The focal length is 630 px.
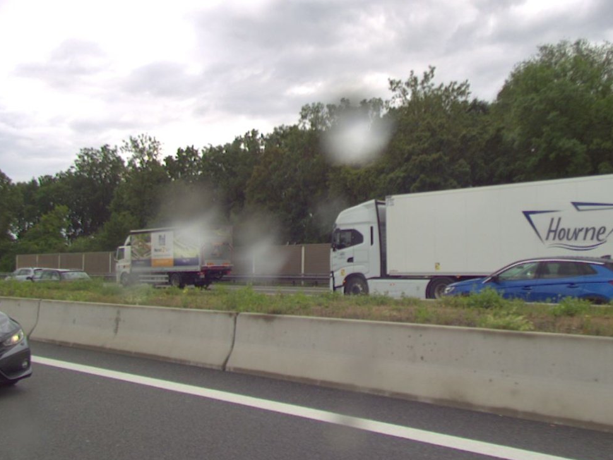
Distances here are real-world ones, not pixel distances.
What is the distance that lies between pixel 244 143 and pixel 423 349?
71597mm

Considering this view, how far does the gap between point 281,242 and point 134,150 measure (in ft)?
99.6

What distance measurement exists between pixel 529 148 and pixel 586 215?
68.2ft

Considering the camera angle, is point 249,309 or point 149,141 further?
point 149,141

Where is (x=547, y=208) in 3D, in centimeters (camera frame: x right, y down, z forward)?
(743, -62, 1951)

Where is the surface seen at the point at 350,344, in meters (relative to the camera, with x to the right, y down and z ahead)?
(0.52, 1.33, 7.51)

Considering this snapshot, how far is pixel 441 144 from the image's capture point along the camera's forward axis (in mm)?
39580

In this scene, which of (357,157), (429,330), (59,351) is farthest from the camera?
(357,157)

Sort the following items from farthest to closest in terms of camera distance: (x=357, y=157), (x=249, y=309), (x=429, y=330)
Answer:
(x=357, y=157) → (x=249, y=309) → (x=429, y=330)

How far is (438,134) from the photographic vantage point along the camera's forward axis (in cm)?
3959

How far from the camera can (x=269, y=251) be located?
46.7 m

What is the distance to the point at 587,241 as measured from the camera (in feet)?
61.4

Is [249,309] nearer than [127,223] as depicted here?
Yes

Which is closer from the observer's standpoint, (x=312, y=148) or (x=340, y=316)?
(x=340, y=316)

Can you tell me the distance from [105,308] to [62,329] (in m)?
1.45

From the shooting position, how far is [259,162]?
2556 inches

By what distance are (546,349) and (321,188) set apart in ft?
136

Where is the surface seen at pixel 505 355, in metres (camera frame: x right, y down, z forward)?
(1.99, 1.21, 6.26)

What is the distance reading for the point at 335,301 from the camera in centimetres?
1216

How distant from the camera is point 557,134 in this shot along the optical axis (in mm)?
35348

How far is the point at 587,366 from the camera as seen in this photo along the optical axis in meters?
5.72

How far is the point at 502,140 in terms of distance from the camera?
41.1 meters

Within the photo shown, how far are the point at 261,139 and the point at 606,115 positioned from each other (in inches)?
1536
